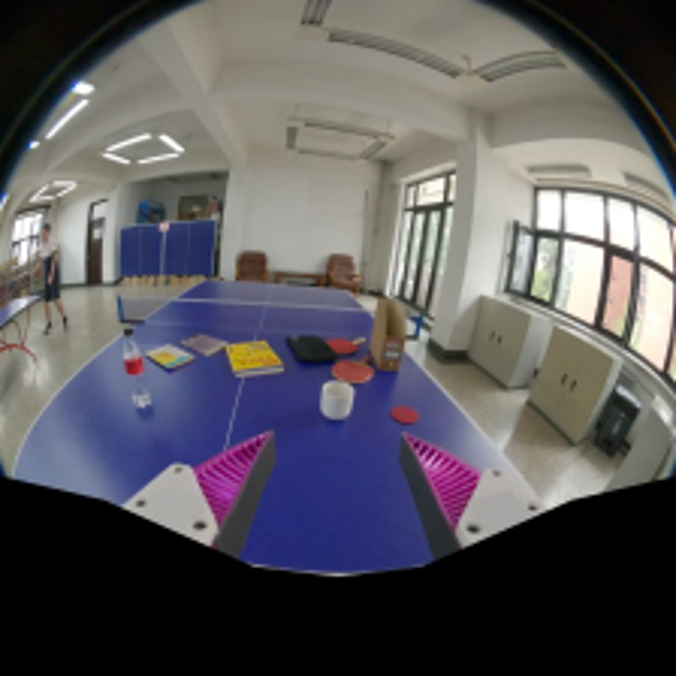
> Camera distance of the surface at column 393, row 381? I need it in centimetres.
Depth: 98.3 centimetres.
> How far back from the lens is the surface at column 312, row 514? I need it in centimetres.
Approximately 41.9 centimetres.
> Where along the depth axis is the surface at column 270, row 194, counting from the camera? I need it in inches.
Maybe 219.1 inches.
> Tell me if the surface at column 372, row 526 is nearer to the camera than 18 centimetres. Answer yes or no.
No.
